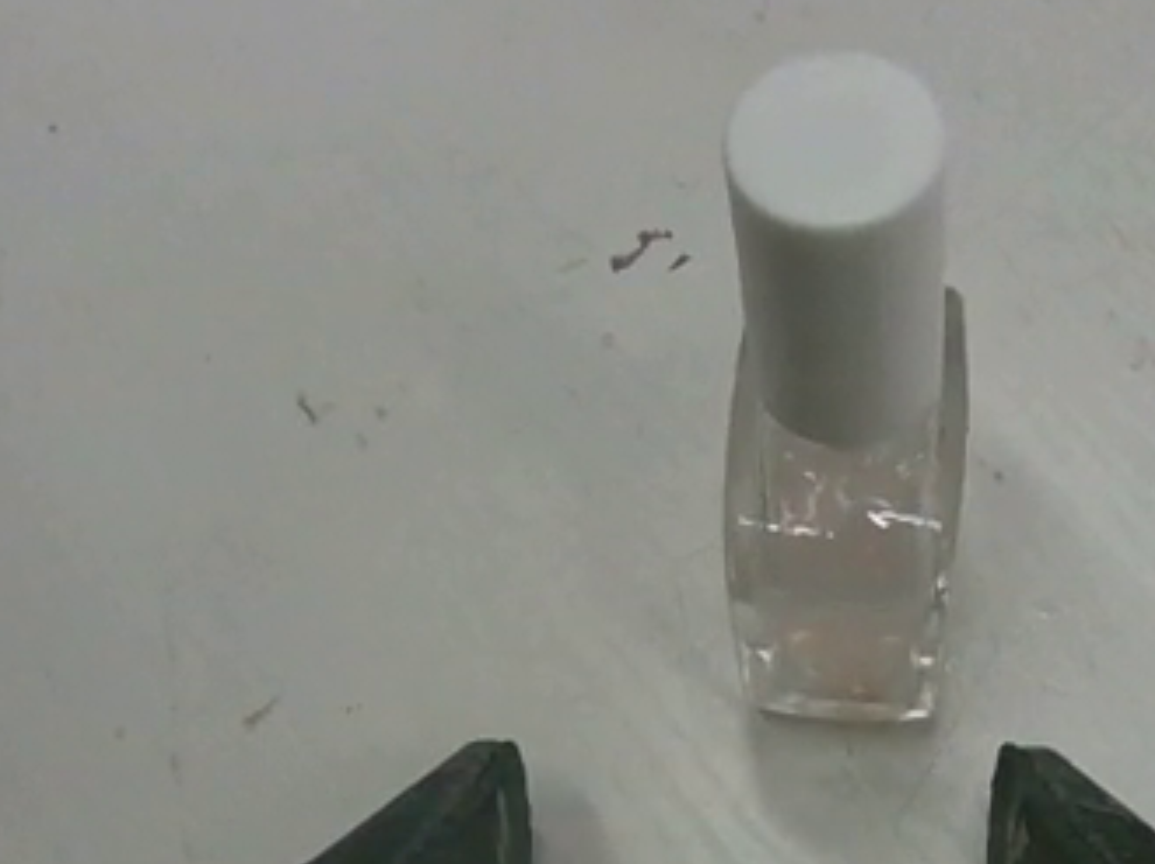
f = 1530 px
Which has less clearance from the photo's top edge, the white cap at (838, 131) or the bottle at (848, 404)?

the white cap

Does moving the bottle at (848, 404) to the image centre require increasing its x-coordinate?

no

